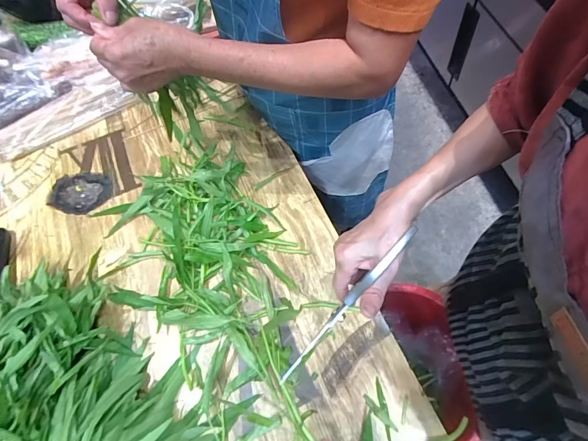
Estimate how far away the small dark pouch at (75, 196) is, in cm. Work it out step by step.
Opposite edges: (49, 194), (112, 194)
Actual size ≈ 11.0 cm
Size in pixels = 112 − 49 = 63 px
Focal length ≈ 370 px
Distance from the camera = focal length × actual size ÷ size in pixels = 370 × 11.0 ÷ 63 = 64.6 cm
